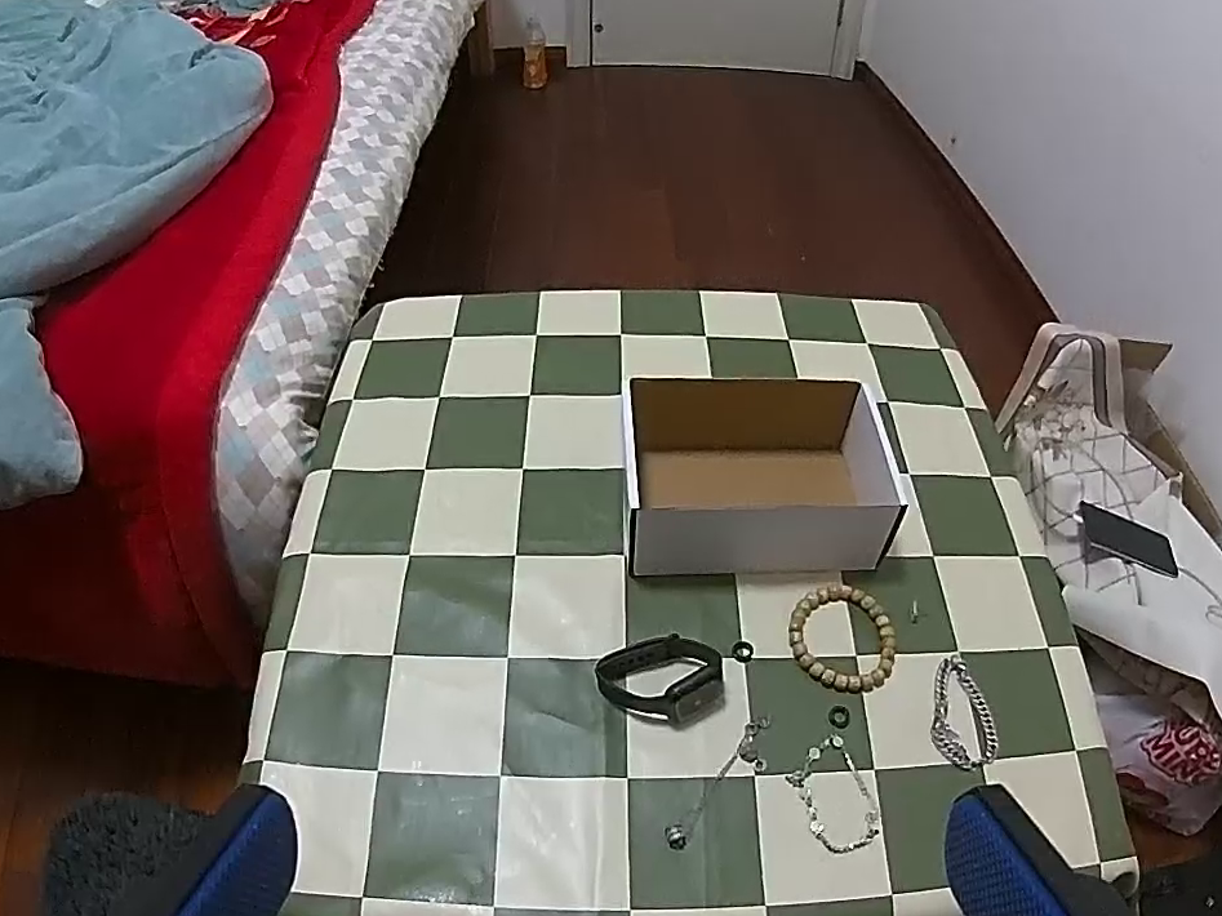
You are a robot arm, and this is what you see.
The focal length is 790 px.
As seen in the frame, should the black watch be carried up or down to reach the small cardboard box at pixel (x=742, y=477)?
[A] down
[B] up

[B] up

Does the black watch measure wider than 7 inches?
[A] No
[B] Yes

[A] No

